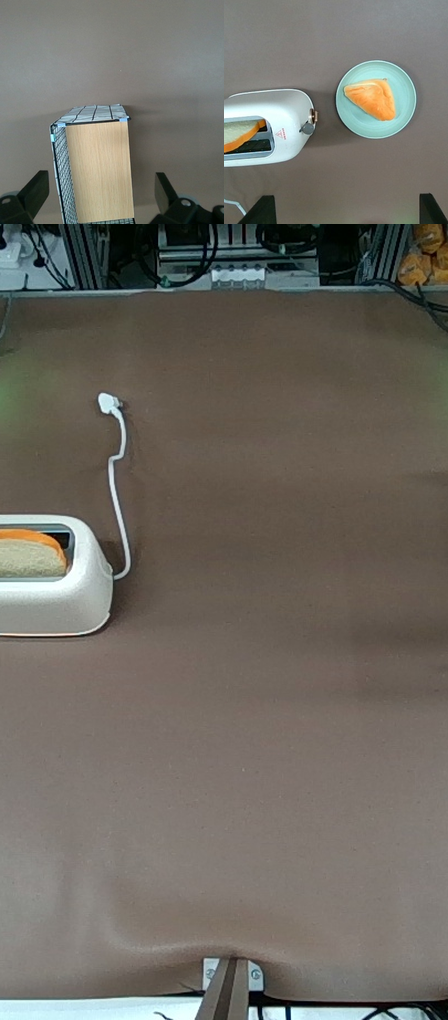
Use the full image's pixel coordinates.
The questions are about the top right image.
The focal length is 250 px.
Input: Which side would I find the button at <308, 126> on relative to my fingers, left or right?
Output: From what I can see, left.
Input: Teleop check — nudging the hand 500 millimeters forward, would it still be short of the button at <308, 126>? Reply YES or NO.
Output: NO
